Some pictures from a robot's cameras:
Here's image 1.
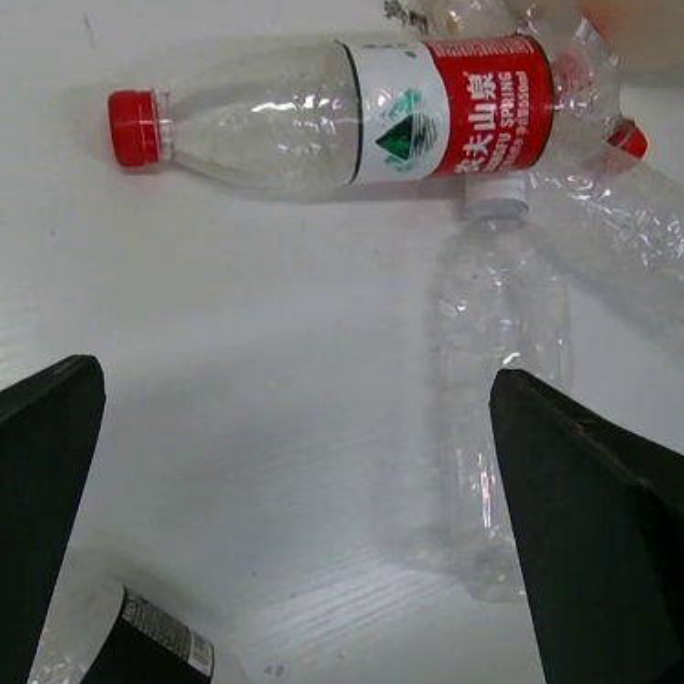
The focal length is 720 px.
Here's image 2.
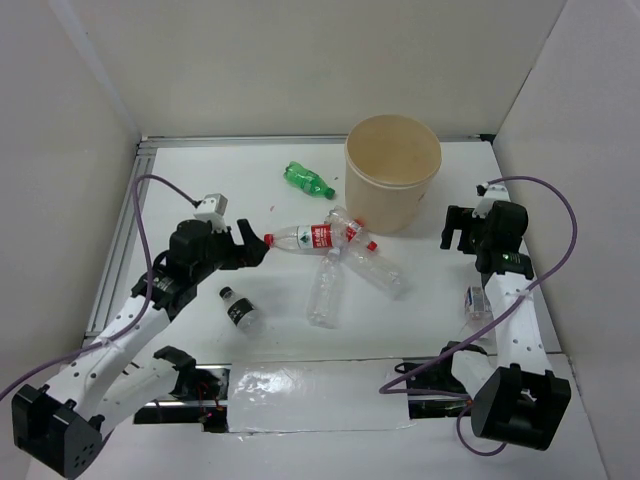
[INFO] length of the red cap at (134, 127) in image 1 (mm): 33
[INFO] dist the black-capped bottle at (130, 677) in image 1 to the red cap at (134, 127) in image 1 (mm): 204
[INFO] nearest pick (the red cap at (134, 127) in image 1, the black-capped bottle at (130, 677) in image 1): black-capped bottle
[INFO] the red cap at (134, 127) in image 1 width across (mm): 20
